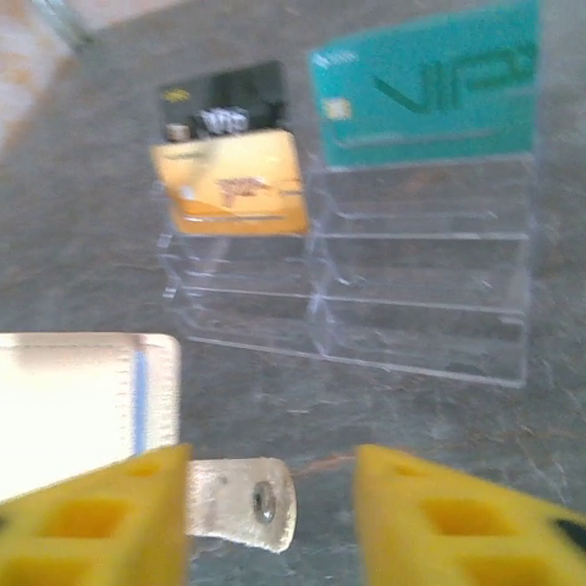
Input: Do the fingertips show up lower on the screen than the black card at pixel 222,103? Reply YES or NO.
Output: YES.
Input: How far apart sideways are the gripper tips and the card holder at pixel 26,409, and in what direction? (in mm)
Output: The sideways correction needed to align the end effector with the card holder at pixel 26,409 is 65 millimetres to the left.
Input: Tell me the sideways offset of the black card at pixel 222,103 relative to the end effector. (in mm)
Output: To line the gripper up with the black card at pixel 222,103, it needs to move 28 millimetres to the left.
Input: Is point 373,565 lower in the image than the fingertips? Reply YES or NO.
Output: YES.
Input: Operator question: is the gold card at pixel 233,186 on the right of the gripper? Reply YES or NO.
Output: NO
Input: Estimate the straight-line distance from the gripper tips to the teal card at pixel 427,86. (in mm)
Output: The gap from the gripper tips to the teal card at pixel 427,86 is around 173 millimetres.
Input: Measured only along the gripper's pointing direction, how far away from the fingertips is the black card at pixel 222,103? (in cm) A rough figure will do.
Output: The along-axis distance from the fingertips to the black card at pixel 222,103 works out to 21 centimetres.
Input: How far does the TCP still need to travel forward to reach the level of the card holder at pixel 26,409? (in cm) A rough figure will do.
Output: The remaining forward travel before the fingers are even with the card holder at pixel 26,409 is 3 centimetres.
